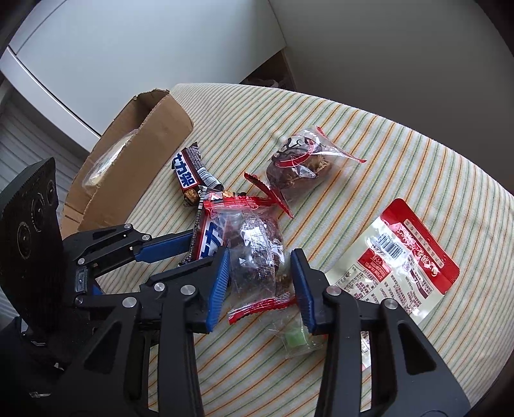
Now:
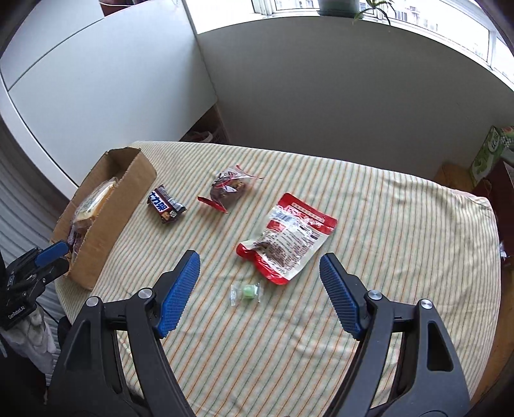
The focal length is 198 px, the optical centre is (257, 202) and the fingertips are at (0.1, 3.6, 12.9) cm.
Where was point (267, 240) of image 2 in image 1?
[356, 294]
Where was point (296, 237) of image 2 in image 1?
[402, 291]
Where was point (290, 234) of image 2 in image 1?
[395, 286]
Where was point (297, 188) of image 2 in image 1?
[414, 193]
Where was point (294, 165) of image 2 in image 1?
[409, 149]
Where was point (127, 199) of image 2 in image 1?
[145, 161]
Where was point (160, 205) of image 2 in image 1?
[185, 177]
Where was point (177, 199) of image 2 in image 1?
[213, 169]
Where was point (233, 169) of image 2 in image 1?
[313, 133]
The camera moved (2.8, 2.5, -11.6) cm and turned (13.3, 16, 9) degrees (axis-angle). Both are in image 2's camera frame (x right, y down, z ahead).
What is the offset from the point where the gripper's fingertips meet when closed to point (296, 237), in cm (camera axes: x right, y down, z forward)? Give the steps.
Same point in image 1: (402, 291)
Lens distortion: too large to triangulate
Estimated depth: about 21.1 cm
Right of the camera: about 4.3 cm
Down from the camera: about 3.8 cm
Offset = (right, down, depth) - fingertips = (4.3, 3.8, 21.1) - (0.1, 3.6, 12.9) = (4.2, 0.2, 8.2) cm
Between the fingers? no
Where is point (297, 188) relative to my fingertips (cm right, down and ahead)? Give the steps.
Same point in image 1: (414, 193)
Lens distortion: too large to triangulate
Estimated depth: about 25.7 cm
Right of the camera = (x - centre x) * depth / focal length = (297 - 257) * 25.7 / 198 = 5.2 cm
Down from the camera = (y - centre y) * depth / focal length = (188 - 202) * 25.7 / 198 = -1.8 cm
Offset = (right, down, depth) - fingertips = (5.2, -1.8, 25.7) - (0.1, 3.6, 12.9) = (5.1, -5.4, 12.8) cm
Between the fingers? no
